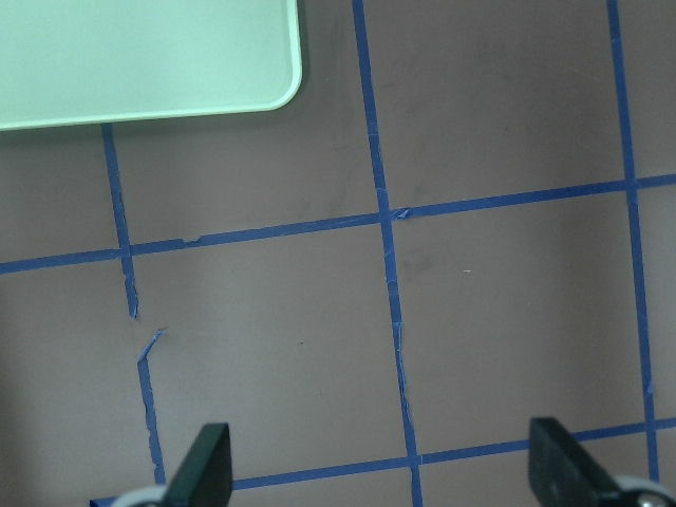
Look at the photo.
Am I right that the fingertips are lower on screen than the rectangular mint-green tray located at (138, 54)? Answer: Yes.
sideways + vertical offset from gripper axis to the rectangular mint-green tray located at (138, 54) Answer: Shift it 7.7 inches left and 8.2 inches up.
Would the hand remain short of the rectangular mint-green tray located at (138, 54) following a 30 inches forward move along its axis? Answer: No.
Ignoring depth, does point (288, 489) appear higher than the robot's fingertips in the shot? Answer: No.
